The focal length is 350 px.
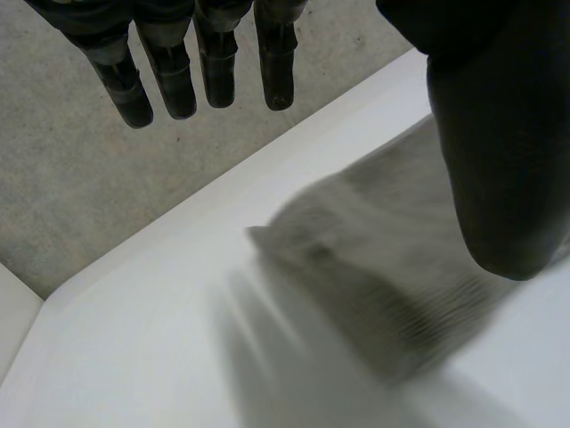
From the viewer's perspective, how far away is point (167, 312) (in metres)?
0.352

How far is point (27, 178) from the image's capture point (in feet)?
1.874

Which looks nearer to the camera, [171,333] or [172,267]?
[171,333]

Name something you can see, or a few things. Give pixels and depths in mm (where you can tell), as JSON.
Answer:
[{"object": "white bench", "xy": [134, 339], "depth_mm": 341}, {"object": "long grey terry-cloth towel", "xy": [382, 267]}]

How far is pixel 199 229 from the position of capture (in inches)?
19.42

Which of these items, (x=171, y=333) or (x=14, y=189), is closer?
(x=171, y=333)

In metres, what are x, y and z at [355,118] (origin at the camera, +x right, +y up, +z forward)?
(0.117, 0.165, 0.583)

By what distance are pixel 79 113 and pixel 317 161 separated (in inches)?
15.84

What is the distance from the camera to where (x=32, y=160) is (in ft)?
1.861

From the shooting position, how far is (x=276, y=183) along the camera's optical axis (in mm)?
507

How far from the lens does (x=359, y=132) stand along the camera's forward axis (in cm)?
53.0

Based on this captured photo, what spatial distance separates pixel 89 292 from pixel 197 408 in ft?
1.114

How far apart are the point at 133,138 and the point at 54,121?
0.119 m

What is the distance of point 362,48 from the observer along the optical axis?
2.394 feet

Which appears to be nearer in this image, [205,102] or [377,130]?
[377,130]

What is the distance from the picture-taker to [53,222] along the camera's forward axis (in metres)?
0.602

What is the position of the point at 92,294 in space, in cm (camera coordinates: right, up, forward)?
(-26.9, -10.8, 48.3)

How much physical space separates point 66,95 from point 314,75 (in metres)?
0.448
